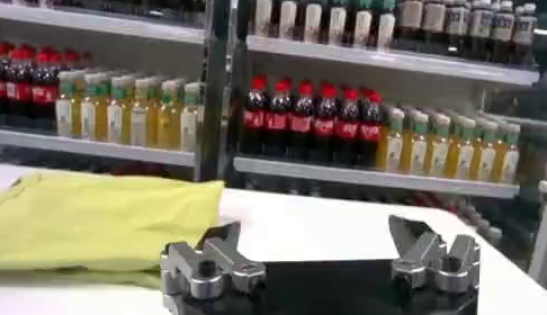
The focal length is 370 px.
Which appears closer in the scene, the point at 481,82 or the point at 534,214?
the point at 534,214

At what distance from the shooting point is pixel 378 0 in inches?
42.34

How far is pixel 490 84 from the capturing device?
4.496 feet

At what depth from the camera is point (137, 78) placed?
1217 mm

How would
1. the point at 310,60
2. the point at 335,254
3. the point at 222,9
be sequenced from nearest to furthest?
the point at 335,254 → the point at 222,9 → the point at 310,60

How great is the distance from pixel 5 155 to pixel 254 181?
85.5 cm

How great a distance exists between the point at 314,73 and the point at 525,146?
746mm

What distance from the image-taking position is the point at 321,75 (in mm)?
1375

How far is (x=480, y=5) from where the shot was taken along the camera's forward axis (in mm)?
1051

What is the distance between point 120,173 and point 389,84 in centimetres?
101.0

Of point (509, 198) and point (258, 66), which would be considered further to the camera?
point (258, 66)

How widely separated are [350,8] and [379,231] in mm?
797

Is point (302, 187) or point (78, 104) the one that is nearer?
point (78, 104)

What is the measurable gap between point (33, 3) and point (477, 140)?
138.8cm

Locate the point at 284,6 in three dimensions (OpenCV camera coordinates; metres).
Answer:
(0.033, -0.446, 1.090)

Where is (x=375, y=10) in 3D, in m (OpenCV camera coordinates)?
(0.306, -0.440, 1.083)

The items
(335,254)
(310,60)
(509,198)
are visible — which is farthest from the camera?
(310,60)

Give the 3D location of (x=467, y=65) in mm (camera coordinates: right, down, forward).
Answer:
(582, -275, 1060)

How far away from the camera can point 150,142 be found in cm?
115.7

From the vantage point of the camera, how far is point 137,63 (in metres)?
1.41

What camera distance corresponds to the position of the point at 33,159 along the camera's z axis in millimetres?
1352

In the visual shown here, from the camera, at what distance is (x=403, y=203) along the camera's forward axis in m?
1.28

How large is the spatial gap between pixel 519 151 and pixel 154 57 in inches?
50.84
